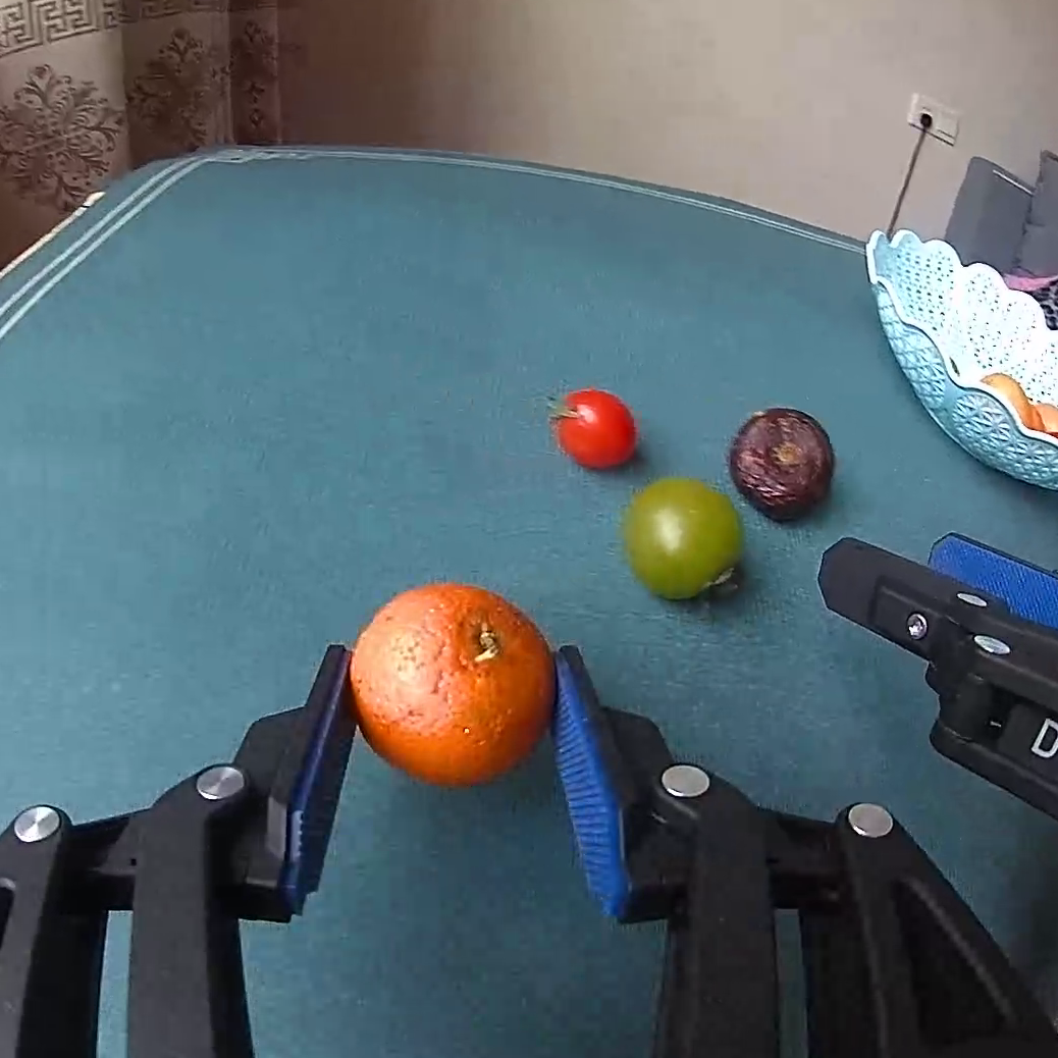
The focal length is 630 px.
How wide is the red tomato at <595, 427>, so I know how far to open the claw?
Around 2.9 cm, I'd say.
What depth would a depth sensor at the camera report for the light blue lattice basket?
Somewhere near 31.2 cm.
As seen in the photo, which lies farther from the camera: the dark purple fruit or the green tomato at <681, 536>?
The dark purple fruit sits farther back.
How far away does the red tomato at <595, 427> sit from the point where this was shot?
Its depth is about 19.9 cm.
